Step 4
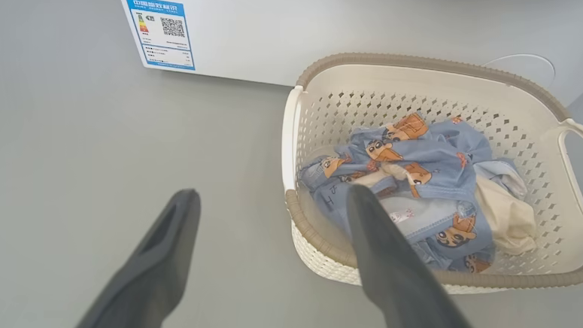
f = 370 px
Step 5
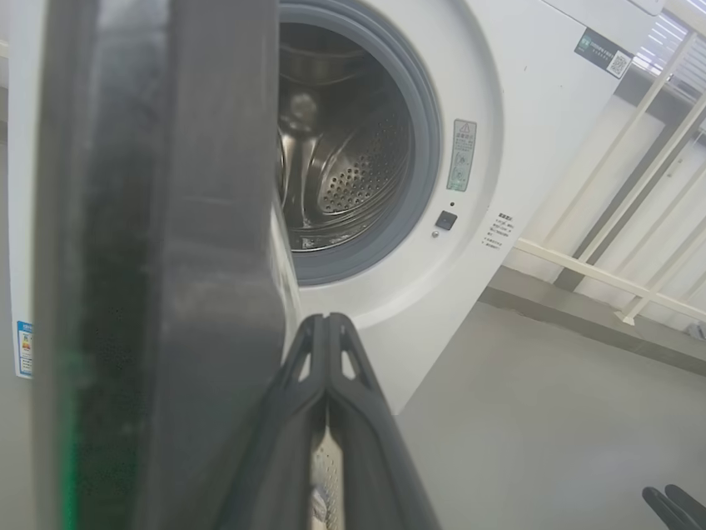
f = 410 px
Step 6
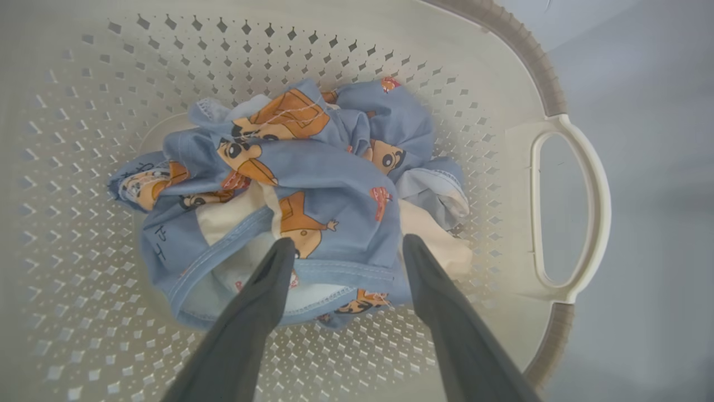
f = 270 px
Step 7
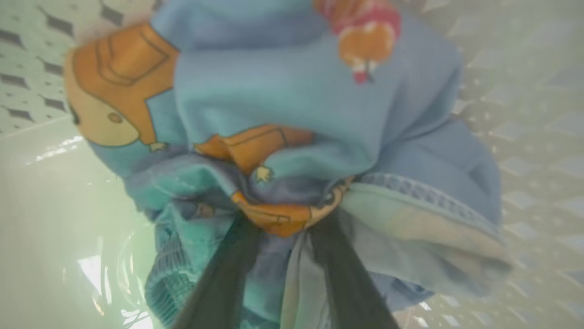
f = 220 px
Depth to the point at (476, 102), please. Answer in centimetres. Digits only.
11.4
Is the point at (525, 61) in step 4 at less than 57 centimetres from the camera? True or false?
true
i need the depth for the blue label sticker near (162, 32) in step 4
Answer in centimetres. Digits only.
41.4
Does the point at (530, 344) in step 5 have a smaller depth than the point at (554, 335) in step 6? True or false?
false
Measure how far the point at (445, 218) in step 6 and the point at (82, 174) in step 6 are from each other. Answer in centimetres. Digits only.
21.4
